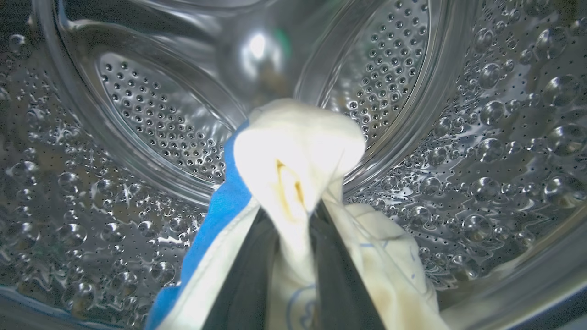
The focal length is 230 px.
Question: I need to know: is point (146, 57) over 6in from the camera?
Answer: yes

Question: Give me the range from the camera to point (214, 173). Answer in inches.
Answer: 15.5in

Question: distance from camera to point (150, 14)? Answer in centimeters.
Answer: 25.5cm

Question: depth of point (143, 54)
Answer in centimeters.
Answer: 28.6cm

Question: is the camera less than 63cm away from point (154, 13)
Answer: yes

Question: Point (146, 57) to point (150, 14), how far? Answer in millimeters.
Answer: 55mm

